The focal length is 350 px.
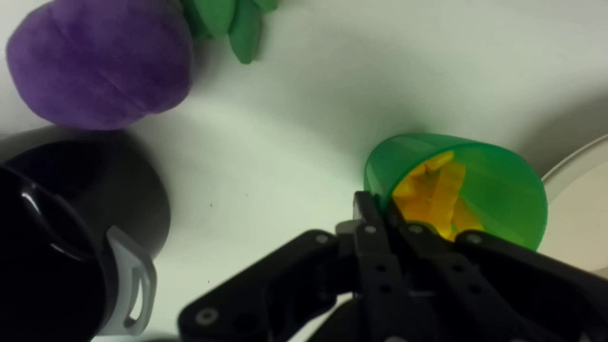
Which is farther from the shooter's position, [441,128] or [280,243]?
[280,243]

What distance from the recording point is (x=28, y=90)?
0.511 feet

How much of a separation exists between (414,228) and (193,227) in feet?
0.57

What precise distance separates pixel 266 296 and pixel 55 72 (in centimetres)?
13.5

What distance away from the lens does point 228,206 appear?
243mm

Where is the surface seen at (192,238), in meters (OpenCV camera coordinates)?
(-0.083, 0.049, 0.254)

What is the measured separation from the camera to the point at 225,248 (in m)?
0.26

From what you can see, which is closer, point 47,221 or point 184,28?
point 184,28

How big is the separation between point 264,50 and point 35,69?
0.358ft

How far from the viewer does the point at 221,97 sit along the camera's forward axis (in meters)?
0.21

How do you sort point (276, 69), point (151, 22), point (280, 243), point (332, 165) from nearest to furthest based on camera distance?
point (151, 22) → point (276, 69) → point (332, 165) → point (280, 243)

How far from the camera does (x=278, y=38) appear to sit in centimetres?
19.9

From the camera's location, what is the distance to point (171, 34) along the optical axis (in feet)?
0.52

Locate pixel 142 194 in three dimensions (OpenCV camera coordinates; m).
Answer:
(-0.095, 0.013, 0.204)

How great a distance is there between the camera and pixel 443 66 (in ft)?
0.67

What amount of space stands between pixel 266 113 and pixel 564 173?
0.17m

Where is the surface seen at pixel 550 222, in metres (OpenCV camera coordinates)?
(0.168, 0.035, 0.239)

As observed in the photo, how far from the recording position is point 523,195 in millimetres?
168

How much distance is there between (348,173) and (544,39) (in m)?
0.13

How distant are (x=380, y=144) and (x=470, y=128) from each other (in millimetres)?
56

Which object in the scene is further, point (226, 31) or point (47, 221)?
point (47, 221)

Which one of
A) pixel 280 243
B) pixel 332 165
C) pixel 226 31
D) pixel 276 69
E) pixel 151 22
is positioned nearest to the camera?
pixel 151 22

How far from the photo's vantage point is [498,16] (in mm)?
192
